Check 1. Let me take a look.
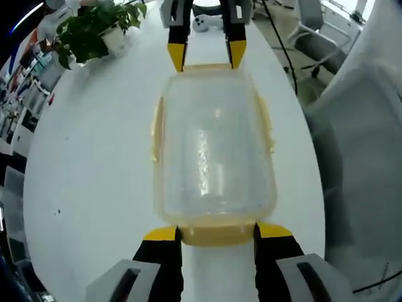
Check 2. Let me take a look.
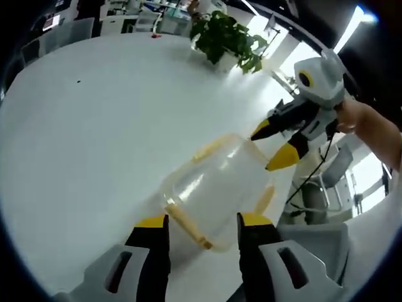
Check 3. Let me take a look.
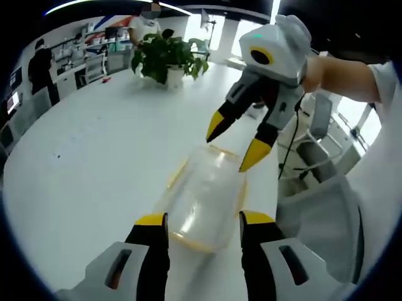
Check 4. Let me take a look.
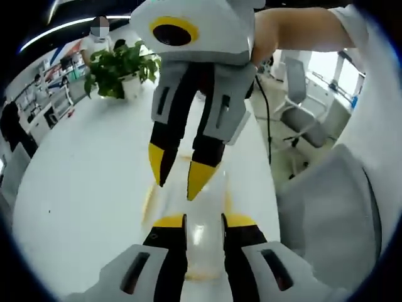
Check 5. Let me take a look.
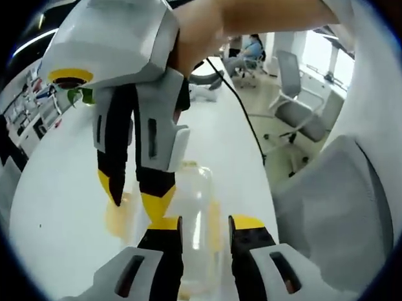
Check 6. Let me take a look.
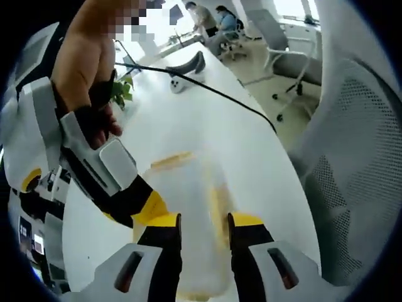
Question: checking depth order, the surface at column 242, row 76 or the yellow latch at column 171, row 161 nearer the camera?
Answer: Looks like the yellow latch at column 171, row 161.

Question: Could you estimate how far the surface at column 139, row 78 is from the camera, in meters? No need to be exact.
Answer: The surface at column 139, row 78 sits about 1.05 meters away.

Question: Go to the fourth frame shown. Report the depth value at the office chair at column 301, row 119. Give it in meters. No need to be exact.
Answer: It's roughly 0.91 meters from the lens.

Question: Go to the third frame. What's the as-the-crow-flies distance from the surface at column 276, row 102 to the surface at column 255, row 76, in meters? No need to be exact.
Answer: approx 0.05 meters

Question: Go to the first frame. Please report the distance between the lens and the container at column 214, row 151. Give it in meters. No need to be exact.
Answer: About 0.19 meters from the camera.

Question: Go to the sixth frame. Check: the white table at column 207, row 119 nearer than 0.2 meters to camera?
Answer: Nope

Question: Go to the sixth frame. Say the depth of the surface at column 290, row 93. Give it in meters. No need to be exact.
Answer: Roughly 1.18 meters from the viewpoint.

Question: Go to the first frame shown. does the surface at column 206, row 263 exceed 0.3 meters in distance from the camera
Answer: Nope

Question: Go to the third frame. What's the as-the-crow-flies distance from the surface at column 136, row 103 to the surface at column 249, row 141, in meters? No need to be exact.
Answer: ~0.44 meters

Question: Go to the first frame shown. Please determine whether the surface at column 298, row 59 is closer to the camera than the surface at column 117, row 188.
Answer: Nope

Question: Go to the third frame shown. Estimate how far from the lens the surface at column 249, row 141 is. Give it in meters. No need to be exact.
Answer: I'd estimate 0.41 meters.

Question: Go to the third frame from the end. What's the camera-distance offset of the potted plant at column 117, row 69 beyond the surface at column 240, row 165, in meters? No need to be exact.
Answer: Around 0.06 meters, I think.

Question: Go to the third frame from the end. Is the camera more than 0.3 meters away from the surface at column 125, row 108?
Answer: Yep

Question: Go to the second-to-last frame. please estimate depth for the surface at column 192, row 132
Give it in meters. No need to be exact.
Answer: I'd say 0.36 meters.

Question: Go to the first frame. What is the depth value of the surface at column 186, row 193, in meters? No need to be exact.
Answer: It's roughly 0.18 meters from the lens.

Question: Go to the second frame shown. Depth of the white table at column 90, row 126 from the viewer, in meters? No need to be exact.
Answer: Around 0.19 meters.

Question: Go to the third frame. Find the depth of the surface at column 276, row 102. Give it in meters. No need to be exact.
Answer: Roughly 0.14 meters from the viewpoint.

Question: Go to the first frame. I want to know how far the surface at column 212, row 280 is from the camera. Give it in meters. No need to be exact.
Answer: Around 0.16 meters.

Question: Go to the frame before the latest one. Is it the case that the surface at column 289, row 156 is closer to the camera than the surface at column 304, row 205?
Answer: Nope

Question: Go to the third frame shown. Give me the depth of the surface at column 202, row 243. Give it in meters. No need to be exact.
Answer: About 0.19 meters.

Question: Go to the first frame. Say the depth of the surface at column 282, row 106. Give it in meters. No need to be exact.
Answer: The surface at column 282, row 106 sits about 0.24 meters away.

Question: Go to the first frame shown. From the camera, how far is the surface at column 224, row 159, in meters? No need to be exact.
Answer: Somewhere near 0.19 meters.

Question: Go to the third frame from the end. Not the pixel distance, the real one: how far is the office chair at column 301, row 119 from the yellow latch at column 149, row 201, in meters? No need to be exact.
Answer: The distance is about 1.22 meters.

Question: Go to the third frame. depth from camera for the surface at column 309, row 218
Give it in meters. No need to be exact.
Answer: The surface at column 309, row 218 sits about 0.18 meters away.

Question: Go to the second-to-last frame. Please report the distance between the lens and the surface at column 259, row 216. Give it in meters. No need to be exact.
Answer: It's about 0.20 meters away.

